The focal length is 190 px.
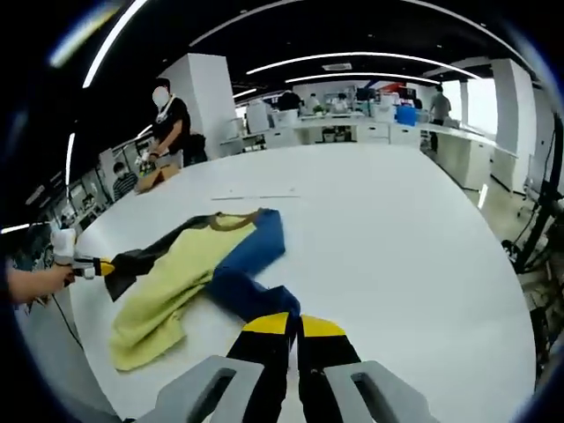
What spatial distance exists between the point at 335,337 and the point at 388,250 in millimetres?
212

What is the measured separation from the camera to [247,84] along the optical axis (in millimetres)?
4209

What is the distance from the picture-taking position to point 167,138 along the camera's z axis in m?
1.15

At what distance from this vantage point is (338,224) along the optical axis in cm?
32.7

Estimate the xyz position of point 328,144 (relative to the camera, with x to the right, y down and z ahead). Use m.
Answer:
(0.189, -0.413, 0.856)

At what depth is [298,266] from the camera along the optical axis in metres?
0.27

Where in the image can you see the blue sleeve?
(247, 295)

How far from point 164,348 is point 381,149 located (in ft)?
2.90

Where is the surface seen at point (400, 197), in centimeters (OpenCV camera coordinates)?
(24.2, -6.6, 35.8)

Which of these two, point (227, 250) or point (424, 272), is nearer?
point (424, 272)

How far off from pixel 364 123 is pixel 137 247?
7.497ft

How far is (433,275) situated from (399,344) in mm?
111

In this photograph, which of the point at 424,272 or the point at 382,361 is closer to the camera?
the point at 382,361

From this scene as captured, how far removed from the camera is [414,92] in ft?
9.89

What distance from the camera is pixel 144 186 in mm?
998

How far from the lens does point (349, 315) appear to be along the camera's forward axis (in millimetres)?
187

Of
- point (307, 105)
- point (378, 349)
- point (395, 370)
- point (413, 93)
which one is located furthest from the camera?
point (307, 105)

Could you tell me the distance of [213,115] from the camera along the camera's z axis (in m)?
2.46
